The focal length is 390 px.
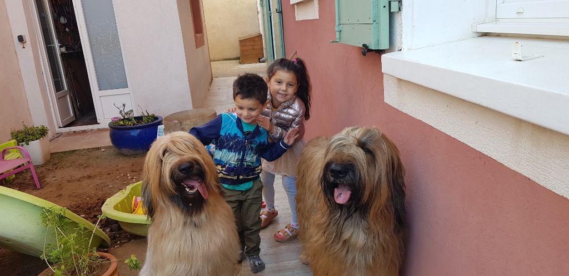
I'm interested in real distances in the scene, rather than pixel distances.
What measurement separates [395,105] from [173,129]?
391 cm

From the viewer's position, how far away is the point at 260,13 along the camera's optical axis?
1706 cm

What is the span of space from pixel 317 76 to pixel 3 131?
5637 millimetres

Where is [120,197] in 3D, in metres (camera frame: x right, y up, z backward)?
(-1.64, -0.60, -3.92)

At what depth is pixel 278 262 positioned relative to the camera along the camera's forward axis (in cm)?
339

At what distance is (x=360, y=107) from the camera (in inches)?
116

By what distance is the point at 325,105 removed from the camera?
4.32m

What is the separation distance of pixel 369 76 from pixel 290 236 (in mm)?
1783

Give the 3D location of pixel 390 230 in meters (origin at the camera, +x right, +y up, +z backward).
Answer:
(0.56, -0.49, -2.07)

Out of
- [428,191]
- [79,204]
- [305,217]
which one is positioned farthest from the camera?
[79,204]

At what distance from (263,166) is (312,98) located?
1.67 meters

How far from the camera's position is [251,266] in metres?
3.29

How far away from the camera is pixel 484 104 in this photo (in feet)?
4.21

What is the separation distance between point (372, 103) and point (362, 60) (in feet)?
1.10

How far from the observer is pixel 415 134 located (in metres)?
2.08

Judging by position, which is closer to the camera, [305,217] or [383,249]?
[383,249]

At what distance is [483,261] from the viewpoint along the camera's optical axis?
5.05 ft

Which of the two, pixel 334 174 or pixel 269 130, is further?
pixel 269 130

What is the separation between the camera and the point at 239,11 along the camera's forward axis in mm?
20812

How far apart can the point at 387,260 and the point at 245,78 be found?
1.55 m

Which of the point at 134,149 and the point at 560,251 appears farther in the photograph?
the point at 134,149

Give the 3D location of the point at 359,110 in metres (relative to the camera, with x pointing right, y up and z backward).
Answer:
(0.57, 0.21, -2.98)

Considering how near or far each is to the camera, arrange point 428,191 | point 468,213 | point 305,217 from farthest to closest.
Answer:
point 305,217
point 428,191
point 468,213
